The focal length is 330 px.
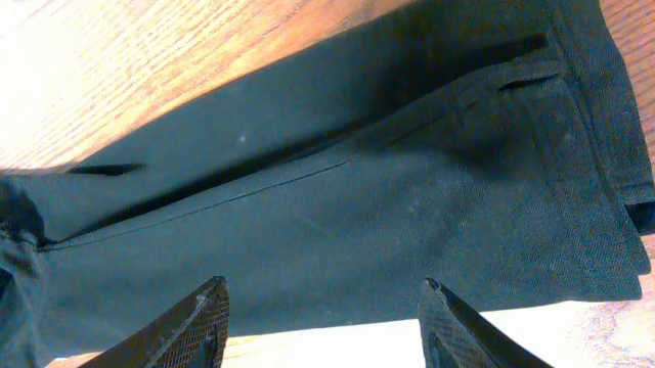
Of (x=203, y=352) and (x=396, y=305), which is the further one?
(x=396, y=305)

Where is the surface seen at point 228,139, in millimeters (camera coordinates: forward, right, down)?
(236, -68, -31)

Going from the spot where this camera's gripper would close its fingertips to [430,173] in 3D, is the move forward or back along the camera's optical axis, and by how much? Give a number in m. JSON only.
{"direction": "forward", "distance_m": 0.095}

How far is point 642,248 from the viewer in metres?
0.151

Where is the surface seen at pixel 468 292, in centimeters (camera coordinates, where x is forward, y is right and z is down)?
(18.6, 8.1, 6.2)

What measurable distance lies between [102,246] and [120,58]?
0.158 m

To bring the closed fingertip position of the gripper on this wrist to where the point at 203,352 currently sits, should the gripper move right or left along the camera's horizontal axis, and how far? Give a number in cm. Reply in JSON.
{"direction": "left", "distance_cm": 2.9}

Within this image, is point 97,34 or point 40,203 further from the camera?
point 40,203

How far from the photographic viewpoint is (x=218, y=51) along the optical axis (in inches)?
9.43

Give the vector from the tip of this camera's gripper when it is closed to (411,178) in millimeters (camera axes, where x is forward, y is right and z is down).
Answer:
(99, 51, -37)

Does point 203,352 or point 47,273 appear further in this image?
point 47,273

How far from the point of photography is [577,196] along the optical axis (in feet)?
0.533

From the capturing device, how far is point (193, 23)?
246 mm

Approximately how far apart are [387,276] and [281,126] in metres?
0.117

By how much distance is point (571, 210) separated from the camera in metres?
0.164

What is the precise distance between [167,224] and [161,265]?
0.114 ft

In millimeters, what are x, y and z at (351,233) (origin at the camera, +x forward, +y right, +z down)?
(207, 17, 32)

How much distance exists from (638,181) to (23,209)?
46.2 centimetres

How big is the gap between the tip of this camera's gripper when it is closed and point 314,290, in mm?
128

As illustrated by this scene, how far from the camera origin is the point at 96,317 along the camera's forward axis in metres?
0.282

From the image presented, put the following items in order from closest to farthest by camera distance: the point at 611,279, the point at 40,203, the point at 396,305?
the point at 611,279 → the point at 396,305 → the point at 40,203

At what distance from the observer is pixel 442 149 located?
0.608 feet

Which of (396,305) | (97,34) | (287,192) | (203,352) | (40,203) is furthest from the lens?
(40,203)

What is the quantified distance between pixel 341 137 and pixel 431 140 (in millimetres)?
54

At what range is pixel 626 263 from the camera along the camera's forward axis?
154 mm

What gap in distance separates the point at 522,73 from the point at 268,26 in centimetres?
15.8

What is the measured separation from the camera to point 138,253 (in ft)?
0.868
